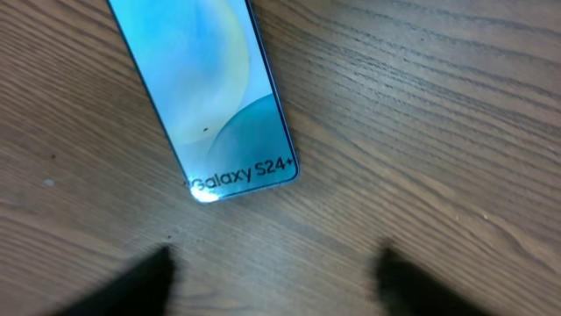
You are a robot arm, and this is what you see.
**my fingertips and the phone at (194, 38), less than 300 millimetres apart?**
Yes

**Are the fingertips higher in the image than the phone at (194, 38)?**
No

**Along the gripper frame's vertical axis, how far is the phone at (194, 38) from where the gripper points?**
Up: 63 millimetres

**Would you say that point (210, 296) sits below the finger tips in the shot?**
Yes

